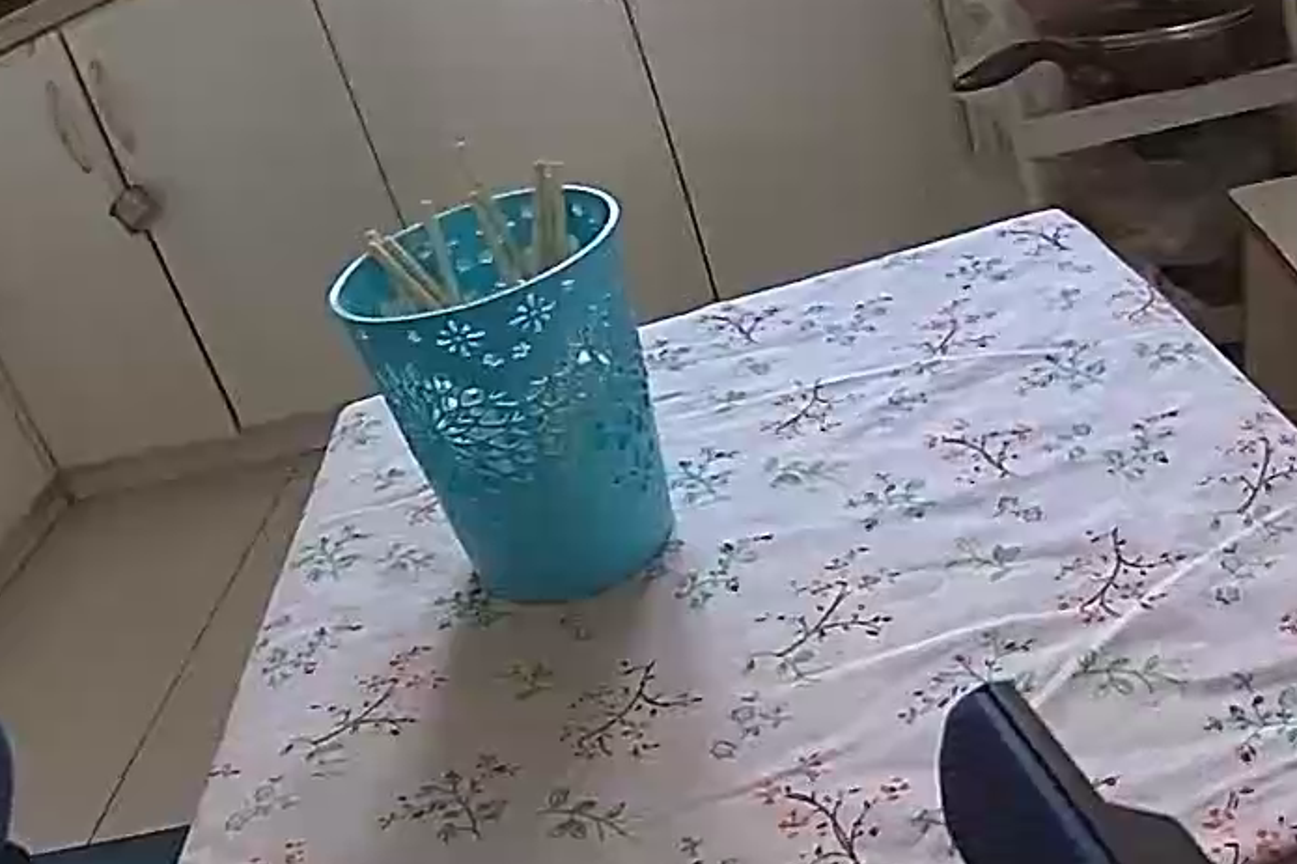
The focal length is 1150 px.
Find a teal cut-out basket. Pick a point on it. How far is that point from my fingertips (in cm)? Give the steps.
Where the fingertips would meet: pixel (488, 711), depth ≈ 12.9 cm
Teal cut-out basket: pixel (525, 404), depth ≈ 46.1 cm
Ahead = object depth - fingertip depth = 46.1 - 12.9 = 33.2 cm
Right of the fingertips ≈ 1.8 cm
Down from the fingertips ≈ -3.3 cm
Straight-line distance = sqrt(ahead^2 + right^2 + down^2) = sqrt(33.2^2 + 1.8^2 + (-3.3)^2) = 33.4 cm
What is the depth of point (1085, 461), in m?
0.454
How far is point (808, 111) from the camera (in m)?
1.317
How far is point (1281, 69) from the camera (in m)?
0.931
